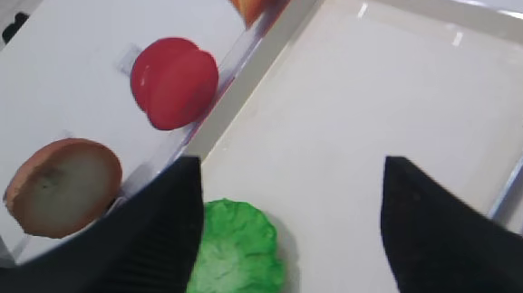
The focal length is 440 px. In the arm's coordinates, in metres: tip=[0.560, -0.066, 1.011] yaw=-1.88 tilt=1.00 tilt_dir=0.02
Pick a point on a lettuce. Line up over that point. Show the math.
Lettuce: at (232, 270)
Going straight down, the gripper lands at: (437, 288)
Gap right in the picture ~ -0.148 m
Gap up in the picture ~ 0.018 m
Picture right, in the arm's axes = (cos(yaw), sin(yaw)) = (cos(-1.88), sin(-1.88)) = (-0.304, -0.953)
Picture up, in the arm's axes = (-sin(yaw), cos(yaw)) = (0.953, -0.304)
Move = gap right * picture right + gap up * picture up = -0.148 * (-0.304, -0.953) + 0.018 * (0.953, -0.304) = (0.062, 0.136) m
New position = tip + move = (0.560, -0.066) + (0.062, 0.136) = (0.622, 0.070) m
Distance to move = sqrt(0.062**2 + 0.136**2) = 0.149 m
Lined up before the move (within 0.02 m)? 0.149 >= 0.02, so no
